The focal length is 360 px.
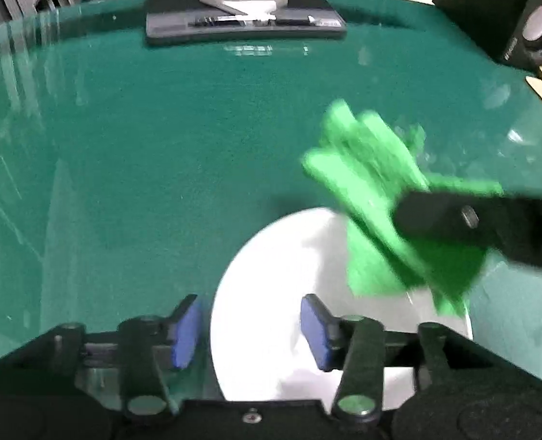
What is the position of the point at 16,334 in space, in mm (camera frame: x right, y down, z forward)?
(-146, 67, 165)

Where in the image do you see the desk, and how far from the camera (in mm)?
[161, 152], 250 mm

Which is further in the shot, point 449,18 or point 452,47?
point 449,18

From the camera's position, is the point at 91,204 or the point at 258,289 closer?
the point at 258,289

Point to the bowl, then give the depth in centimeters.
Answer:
(271, 269), 15.9 centimeters

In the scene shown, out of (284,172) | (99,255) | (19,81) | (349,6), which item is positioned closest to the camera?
(99,255)

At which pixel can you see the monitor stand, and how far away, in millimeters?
(171, 12), 348 millimeters

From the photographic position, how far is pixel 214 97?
0.291 metres

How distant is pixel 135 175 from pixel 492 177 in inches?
11.69

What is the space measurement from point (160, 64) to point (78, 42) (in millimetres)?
124

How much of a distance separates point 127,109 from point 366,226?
219 millimetres

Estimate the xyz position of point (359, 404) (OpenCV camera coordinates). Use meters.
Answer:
(0.017, 0.035, 0.061)

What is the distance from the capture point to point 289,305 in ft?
0.540

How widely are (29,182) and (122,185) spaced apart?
76mm

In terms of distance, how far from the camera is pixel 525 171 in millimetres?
297

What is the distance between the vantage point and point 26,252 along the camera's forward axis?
194 millimetres

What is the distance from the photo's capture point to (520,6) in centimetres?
34.6

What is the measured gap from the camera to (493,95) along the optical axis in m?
0.370

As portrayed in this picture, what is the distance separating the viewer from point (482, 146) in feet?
1.002

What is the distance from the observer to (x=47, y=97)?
27.6cm
